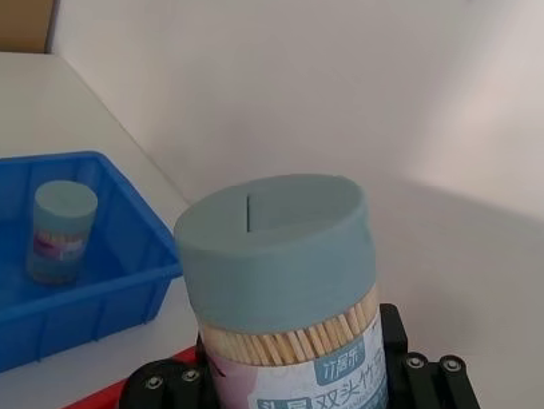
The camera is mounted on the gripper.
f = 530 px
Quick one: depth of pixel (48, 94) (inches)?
27.5 in
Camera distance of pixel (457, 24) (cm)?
37.7 cm
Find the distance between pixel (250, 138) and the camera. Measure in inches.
21.6 in
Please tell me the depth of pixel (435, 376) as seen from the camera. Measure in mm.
142 mm
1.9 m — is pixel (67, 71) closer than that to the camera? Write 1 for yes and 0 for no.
1
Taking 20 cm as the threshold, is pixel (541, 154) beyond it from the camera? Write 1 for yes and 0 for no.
1
